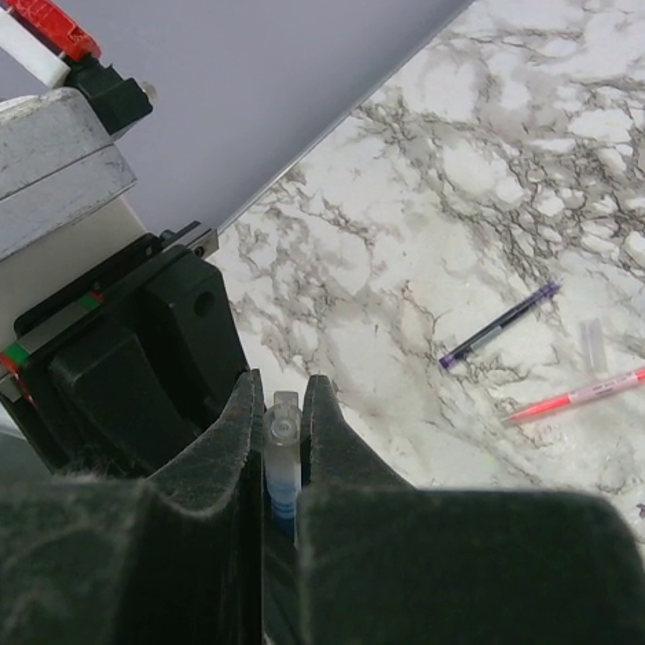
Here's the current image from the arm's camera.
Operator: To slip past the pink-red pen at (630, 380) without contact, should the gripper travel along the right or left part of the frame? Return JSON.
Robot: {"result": "left"}
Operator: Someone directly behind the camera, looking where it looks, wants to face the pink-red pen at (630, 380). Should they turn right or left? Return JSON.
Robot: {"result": "right"}
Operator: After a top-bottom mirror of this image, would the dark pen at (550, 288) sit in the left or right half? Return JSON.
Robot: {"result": "right"}
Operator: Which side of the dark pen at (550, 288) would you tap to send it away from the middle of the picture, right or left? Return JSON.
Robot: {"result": "left"}
